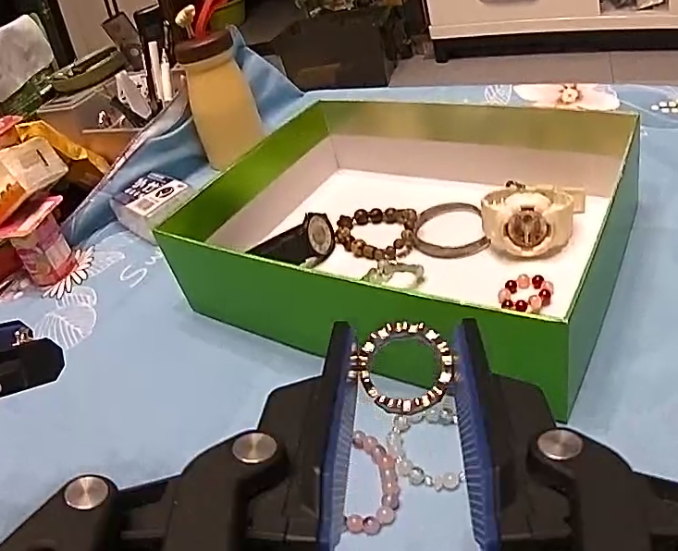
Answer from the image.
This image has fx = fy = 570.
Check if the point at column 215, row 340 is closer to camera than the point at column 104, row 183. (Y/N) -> Y.
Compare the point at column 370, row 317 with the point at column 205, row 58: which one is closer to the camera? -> The point at column 370, row 317.
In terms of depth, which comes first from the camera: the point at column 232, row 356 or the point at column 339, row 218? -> The point at column 232, row 356.
